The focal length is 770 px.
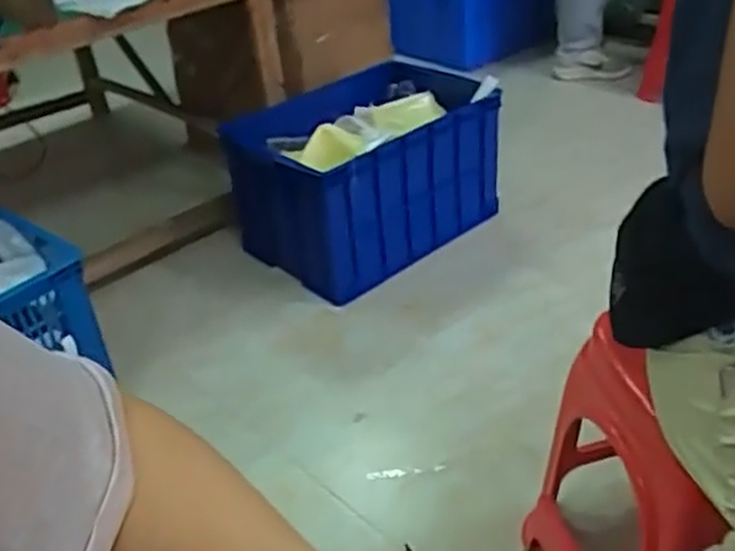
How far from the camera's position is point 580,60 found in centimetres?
262.1

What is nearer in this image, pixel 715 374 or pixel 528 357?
pixel 715 374

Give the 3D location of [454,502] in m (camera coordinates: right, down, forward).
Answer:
(0.155, 0.404, 1.375)

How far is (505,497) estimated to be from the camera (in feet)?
4.430

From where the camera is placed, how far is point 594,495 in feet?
4.228

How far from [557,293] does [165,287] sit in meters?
0.957

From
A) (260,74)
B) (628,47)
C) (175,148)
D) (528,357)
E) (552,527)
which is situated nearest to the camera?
(552,527)

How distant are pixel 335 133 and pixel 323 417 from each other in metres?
0.643

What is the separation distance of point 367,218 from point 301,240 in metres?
0.155

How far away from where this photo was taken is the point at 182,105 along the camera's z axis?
7.443ft

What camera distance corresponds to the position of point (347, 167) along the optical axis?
1.624m

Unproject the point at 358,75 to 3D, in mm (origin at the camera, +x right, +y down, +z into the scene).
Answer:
(-23, -529, 2046)

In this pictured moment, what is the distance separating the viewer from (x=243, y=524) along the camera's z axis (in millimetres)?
350

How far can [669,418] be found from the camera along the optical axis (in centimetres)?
75.8

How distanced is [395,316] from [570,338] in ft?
1.265

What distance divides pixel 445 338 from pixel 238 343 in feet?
1.564

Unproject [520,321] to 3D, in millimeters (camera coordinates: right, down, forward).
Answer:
(341, 103, 1724)

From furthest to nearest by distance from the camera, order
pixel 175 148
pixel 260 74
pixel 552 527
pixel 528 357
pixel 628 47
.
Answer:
pixel 628 47 → pixel 175 148 → pixel 260 74 → pixel 528 357 → pixel 552 527

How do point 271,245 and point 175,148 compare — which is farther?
point 175,148

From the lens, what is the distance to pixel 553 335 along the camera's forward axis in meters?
1.686

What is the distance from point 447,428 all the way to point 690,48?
3.203 ft

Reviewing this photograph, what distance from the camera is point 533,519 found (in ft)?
4.204

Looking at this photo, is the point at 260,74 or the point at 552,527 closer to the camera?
the point at 552,527
